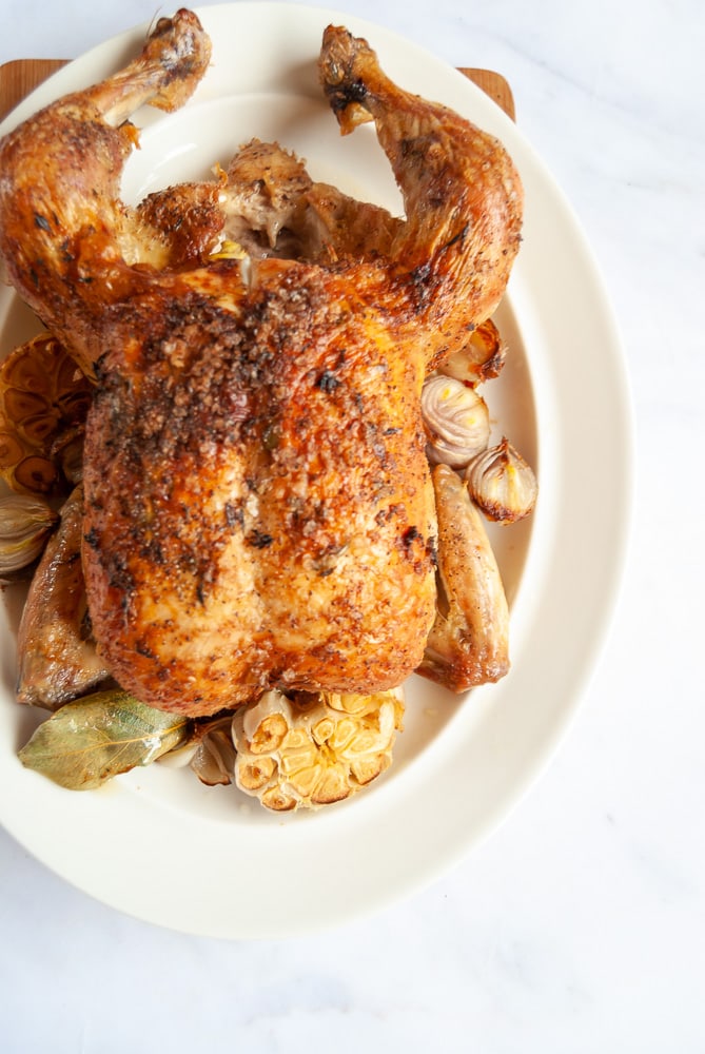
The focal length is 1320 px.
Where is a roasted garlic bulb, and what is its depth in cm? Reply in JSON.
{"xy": [313, 745], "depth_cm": 45.4}
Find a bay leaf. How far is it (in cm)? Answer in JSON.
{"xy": [101, 740], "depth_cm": 45.1}
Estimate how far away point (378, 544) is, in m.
0.394
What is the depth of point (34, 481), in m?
0.463
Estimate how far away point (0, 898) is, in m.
0.513
